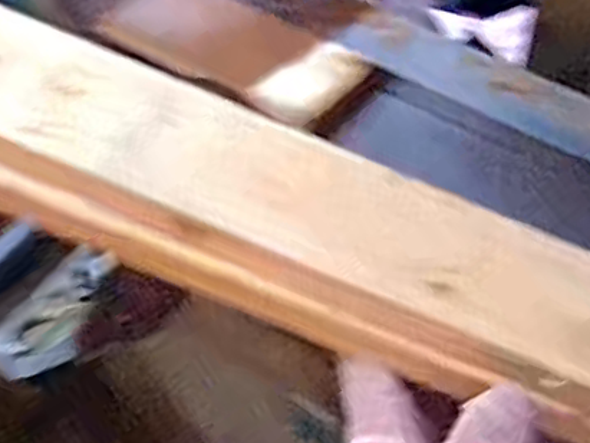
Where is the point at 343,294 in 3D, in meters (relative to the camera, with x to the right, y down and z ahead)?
(0.022, 0.031, 0.361)

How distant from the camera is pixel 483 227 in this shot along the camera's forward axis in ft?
1.284

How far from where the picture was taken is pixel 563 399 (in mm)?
348

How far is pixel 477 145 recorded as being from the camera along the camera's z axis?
0.587 metres

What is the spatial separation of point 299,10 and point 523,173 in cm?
23.3

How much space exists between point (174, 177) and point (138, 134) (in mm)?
28

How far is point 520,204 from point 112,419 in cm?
93.8

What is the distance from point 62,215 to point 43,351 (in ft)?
0.421

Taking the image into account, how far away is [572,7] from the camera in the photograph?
2.046 feet

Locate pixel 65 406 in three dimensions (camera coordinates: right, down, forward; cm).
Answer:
(-35.7, 28.7, 133.2)

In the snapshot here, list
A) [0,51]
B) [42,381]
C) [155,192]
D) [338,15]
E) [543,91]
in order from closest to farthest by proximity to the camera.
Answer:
1. [155,192]
2. [0,51]
3. [543,91]
4. [338,15]
5. [42,381]

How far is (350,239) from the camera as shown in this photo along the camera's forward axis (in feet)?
1.209

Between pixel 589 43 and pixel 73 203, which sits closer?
pixel 73 203

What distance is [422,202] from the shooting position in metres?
0.394

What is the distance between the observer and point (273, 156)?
390 mm

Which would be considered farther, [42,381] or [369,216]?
[42,381]

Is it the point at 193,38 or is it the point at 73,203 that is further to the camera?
the point at 193,38

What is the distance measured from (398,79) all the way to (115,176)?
30.7 centimetres

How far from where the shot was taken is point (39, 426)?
4.322 feet

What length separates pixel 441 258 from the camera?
1.222 feet

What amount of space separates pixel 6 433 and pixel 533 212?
100.1 cm

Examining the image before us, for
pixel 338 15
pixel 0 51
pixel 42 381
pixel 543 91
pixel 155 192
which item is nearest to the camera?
pixel 155 192

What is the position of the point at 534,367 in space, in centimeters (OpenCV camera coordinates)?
(10.2, 6.2, 34.5)
